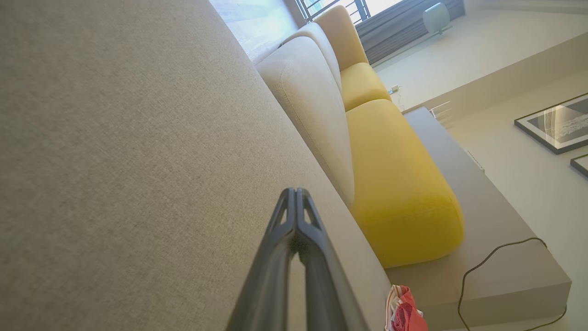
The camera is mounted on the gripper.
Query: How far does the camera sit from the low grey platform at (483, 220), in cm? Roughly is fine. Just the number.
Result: 91
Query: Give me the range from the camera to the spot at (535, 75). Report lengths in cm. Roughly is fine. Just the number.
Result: 156
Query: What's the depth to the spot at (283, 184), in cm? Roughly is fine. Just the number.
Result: 30
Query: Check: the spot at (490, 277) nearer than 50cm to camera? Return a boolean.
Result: False
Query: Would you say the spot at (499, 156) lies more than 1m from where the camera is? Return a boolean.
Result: True
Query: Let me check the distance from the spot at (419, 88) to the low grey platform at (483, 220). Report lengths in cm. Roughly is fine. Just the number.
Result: 153
